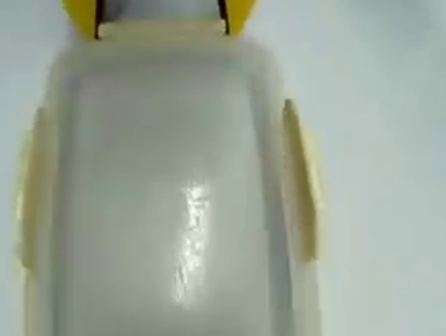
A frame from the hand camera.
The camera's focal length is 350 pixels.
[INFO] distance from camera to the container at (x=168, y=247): 5.5 inches
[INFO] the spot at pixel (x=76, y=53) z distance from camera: 7.6 inches
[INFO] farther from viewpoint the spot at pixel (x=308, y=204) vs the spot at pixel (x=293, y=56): the spot at pixel (x=293, y=56)
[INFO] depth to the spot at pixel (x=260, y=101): 7.5 inches
